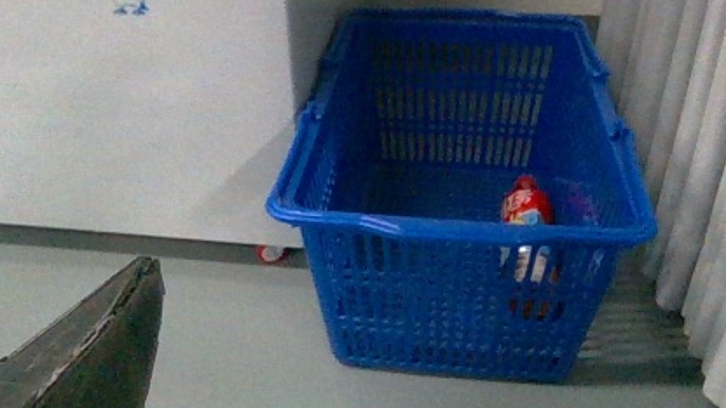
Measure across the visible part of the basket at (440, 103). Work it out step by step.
Actual size ~ 33.9 cm
Edges: (278, 180), (650, 205)
Apparent size = sqrt((650 - 278)**2 + (205 - 180)**2) = 373 px
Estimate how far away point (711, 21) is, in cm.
67.9
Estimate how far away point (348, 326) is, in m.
0.74
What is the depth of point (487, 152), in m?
1.01
